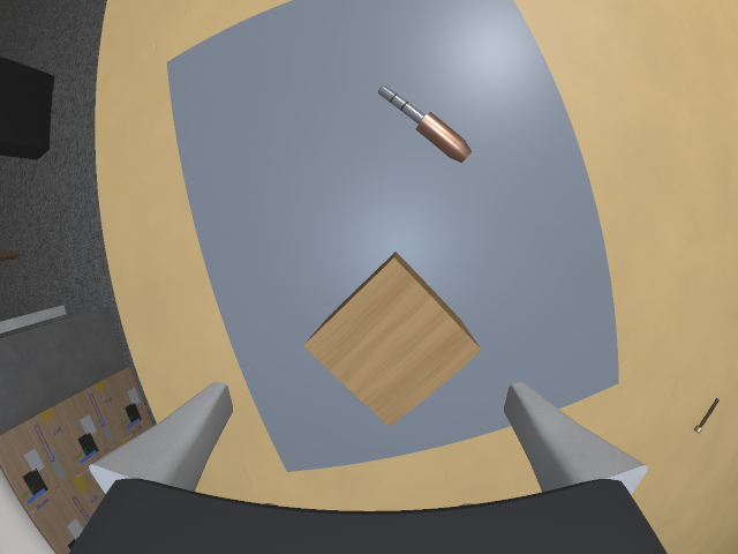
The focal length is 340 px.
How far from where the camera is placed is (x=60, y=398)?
77.8 cm

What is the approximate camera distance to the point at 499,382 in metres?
0.186

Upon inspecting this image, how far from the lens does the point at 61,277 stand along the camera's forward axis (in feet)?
3.797

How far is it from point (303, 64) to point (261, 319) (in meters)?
0.157

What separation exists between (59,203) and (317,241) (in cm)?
176.0

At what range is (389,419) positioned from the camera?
0.457 ft

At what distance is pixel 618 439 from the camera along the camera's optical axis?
0.184m

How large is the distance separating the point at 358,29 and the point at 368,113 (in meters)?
0.060

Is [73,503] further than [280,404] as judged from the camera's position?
Yes

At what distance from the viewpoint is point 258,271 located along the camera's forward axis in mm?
191

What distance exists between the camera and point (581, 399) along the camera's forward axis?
0.602ft

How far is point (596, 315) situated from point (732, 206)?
172 millimetres

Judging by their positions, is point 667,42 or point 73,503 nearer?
point 667,42

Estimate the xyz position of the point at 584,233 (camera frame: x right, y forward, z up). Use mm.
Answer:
(127, 171, 26)

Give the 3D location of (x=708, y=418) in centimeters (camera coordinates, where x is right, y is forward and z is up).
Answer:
(30.6, 17.4, -12.7)

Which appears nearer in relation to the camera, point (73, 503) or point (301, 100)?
point (301, 100)

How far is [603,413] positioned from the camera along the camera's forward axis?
18.3 cm
